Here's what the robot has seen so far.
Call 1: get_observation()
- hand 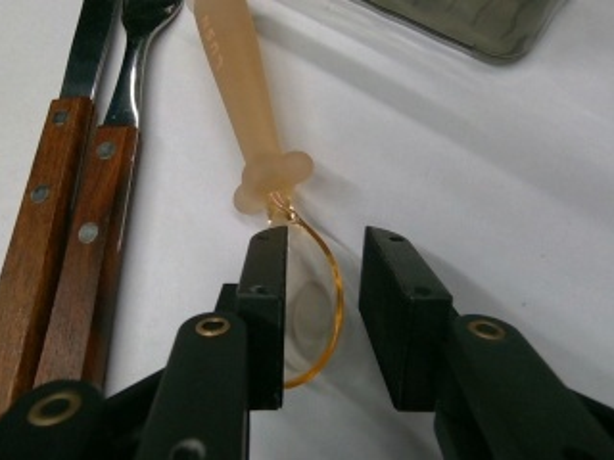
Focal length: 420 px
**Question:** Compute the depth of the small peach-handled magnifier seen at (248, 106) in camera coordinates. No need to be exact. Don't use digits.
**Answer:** Eleven centimetres

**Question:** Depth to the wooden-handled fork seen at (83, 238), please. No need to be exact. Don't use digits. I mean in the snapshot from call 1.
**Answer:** Eleven centimetres

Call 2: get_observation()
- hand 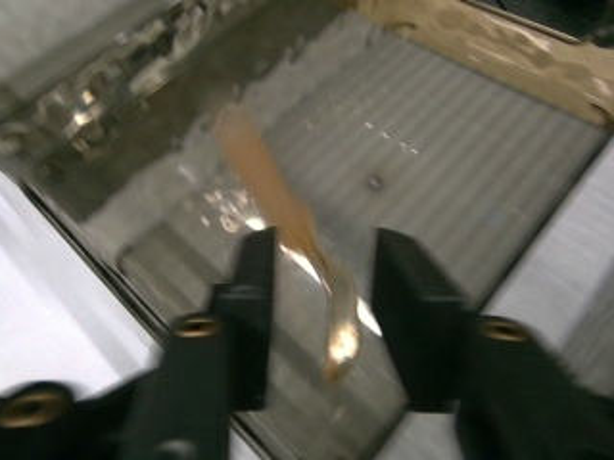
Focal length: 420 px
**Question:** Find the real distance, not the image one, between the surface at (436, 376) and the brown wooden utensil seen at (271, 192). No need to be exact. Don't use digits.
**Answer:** Seventeen centimetres

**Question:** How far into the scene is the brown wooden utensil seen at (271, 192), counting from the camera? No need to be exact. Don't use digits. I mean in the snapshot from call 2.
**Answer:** Twenty-three centimetres

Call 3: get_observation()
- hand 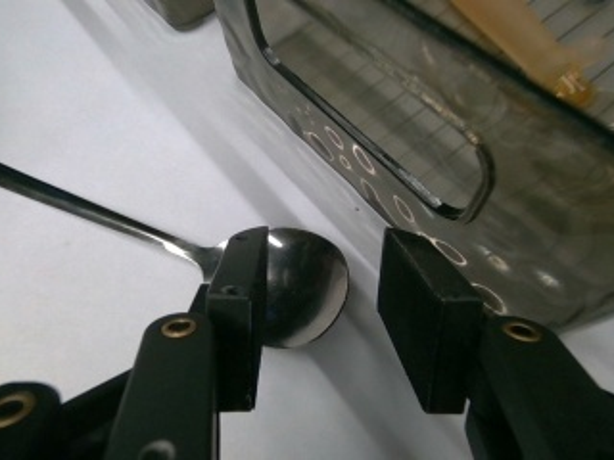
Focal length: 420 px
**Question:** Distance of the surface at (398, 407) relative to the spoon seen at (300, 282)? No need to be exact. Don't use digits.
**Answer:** Five centimetres

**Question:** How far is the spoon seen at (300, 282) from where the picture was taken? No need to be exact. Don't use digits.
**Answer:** Ten centimetres

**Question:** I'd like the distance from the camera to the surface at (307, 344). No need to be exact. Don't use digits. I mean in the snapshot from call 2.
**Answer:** Nineteen centimetres

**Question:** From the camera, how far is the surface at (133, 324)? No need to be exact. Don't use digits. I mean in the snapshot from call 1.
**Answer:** Eleven centimetres

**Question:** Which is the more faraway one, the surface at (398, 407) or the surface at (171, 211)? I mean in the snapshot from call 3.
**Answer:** The surface at (171, 211)

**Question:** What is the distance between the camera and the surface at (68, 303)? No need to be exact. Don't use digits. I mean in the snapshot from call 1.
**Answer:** Eleven centimetres

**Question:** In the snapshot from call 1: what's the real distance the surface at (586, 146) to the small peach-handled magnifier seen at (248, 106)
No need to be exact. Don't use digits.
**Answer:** Ten centimetres

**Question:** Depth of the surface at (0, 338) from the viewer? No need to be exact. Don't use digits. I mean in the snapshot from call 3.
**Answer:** Thirteen centimetres

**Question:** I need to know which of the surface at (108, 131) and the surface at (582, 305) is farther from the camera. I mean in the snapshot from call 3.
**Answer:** The surface at (108, 131)

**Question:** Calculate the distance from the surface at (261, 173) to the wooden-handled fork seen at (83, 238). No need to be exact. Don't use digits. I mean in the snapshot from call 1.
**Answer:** Five centimetres

